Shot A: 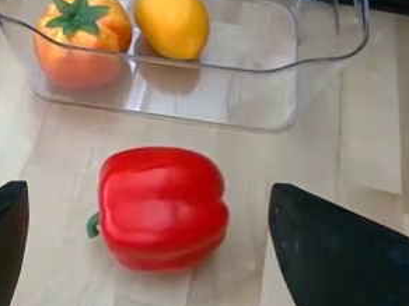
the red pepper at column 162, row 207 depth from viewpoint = 27 centimetres
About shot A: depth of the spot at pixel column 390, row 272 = 7 centimetres
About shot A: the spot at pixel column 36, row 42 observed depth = 30 centimetres
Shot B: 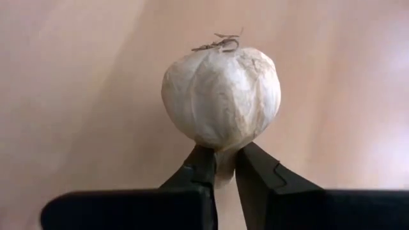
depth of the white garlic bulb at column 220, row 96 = 7 centimetres
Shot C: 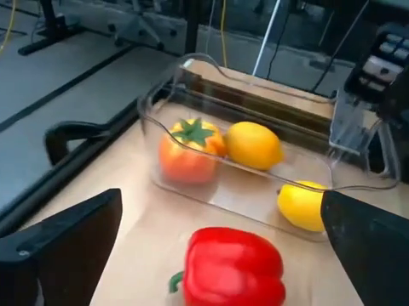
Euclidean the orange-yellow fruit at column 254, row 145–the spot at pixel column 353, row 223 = 25 centimetres
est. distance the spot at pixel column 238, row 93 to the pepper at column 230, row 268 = 34 centimetres
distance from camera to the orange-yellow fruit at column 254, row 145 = 34 centimetres
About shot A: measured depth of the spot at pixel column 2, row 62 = 38 centimetres
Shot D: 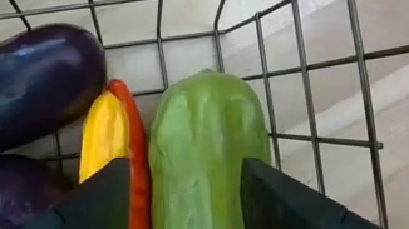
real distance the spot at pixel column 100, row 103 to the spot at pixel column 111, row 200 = 9 centimetres
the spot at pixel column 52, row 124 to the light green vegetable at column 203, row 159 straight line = 6 centimetres
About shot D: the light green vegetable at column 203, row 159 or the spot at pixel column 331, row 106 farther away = the spot at pixel column 331, row 106
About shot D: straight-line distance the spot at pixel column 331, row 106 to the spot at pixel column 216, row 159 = 9 centimetres
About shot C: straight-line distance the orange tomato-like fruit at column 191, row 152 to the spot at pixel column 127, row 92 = 187 centimetres
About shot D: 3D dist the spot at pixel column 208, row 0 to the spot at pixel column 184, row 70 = 4 centimetres
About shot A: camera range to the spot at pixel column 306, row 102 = 37 centimetres
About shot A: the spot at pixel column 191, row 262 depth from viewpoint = 29 centimetres
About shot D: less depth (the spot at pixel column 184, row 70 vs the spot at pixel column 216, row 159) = the spot at pixel column 216, row 159
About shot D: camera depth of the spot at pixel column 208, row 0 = 21 centimetres
